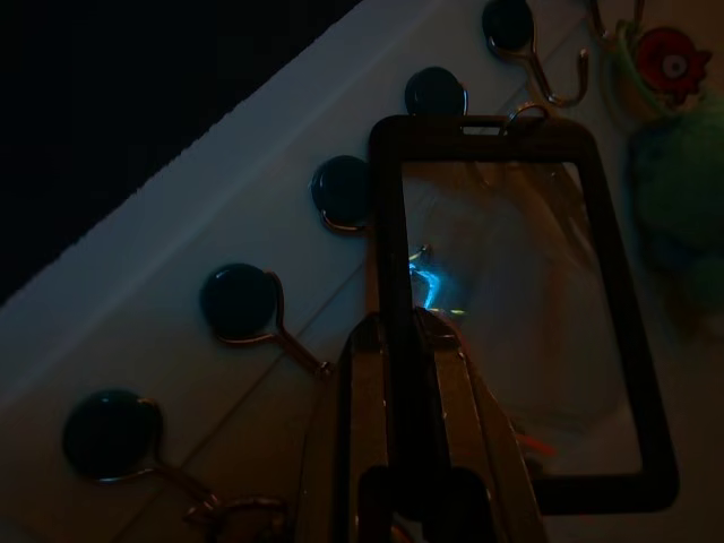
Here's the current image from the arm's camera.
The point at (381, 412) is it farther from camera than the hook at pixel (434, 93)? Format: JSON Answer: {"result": false}
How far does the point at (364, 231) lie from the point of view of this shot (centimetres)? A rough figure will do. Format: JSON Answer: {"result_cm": 13}
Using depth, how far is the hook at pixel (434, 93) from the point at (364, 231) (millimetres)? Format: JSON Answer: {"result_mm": 51}
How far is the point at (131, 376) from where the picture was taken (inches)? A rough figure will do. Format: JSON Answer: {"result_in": 4}
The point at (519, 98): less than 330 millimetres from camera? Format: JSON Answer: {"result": true}
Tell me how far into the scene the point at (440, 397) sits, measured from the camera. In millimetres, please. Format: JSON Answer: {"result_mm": 76}
